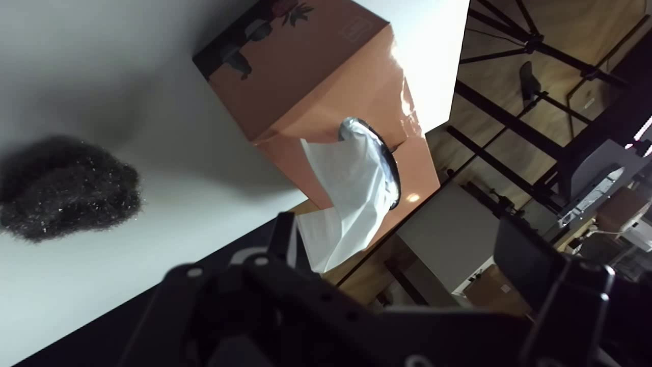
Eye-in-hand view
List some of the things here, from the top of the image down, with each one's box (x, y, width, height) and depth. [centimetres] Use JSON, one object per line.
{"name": "cardboard box", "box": [194, 0, 245, 243], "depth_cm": 25.4}
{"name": "white table", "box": [0, 0, 468, 367], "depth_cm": 29.0}
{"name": "black metal frame", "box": [460, 0, 168, 88], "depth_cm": 114.6}
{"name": "black metal frame", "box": [446, 80, 144, 134], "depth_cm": 138.5}
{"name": "white tissue", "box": [297, 134, 95, 139], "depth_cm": 23.6}
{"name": "black fuzzy object", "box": [0, 137, 141, 105], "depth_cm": 26.5}
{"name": "black metal frame", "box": [385, 259, 43, 47], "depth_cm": 278.2}
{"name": "cardboard box", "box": [464, 265, 67, 51], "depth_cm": 224.2}

